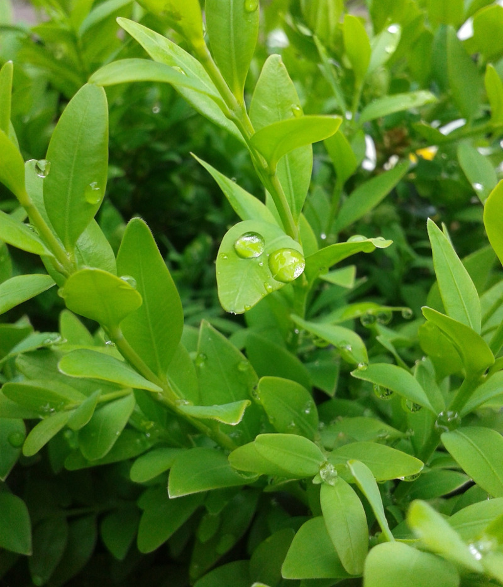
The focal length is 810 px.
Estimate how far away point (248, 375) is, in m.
0.12
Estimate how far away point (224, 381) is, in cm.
11.8
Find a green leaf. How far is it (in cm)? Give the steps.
Pixel: (276, 110)
Endpoints: (267, 58), (297, 218)
Apparent span = sqrt((297 - 267)^2 + (218 - 58)^2) = 163 px
True span ≈ 2.2 cm
Depth = focal length * true span / apparent span = 810 * 2.2 / 163 = 10.9 cm
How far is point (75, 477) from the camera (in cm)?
13.7
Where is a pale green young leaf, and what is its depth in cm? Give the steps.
Pixel: (77, 164)
Endpoints: (65, 246), (90, 83)
Apparent span = sqrt((90 - 65)^2 + (246 - 83)^2) = 165 px
True span ≈ 2.0 cm
Depth = focal length * true span / apparent span = 810 * 2.0 / 165 = 9.8 cm
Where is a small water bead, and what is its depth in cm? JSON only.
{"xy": [286, 264], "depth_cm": 9.5}
